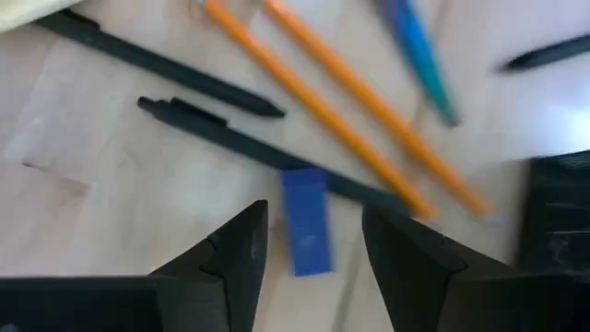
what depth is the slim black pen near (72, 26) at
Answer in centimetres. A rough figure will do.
approx. 14 cm
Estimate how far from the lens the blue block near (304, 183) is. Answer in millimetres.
approx. 136 mm
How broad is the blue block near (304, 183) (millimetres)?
approx. 18 mm
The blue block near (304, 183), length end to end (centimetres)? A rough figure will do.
approx. 5 cm
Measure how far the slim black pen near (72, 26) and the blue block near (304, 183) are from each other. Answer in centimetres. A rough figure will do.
approx. 13 cm
